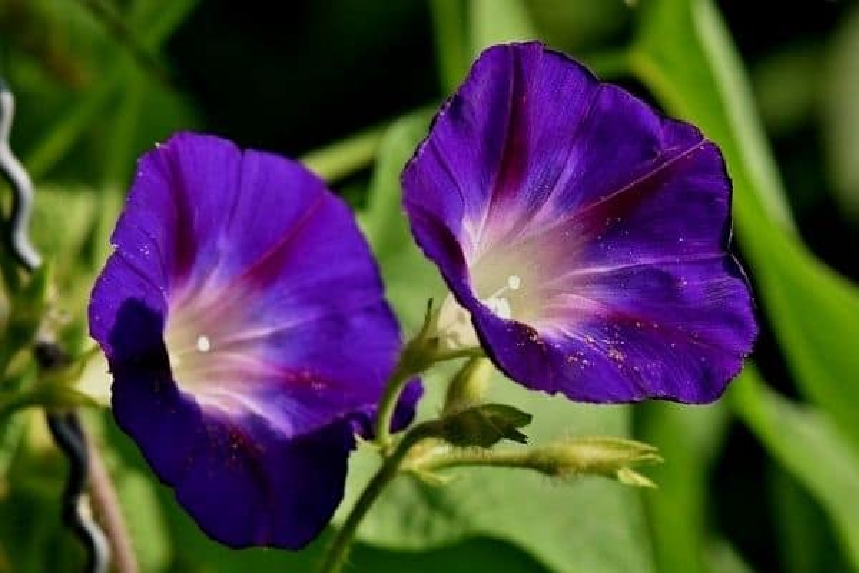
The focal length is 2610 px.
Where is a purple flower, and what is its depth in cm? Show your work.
Pixel: (242, 337)
Edge pixels: (208, 136), (279, 546)
Apparent span = sqrt((279 - 208)^2 + (546 - 136)^2) = 416 px
True span ≈ 6.6 cm
Distance = focal length * true span / apparent span = 2610 * 6.6 / 416 = 41.4 cm
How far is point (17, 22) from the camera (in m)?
0.589
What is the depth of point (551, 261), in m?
0.408
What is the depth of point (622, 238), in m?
0.400
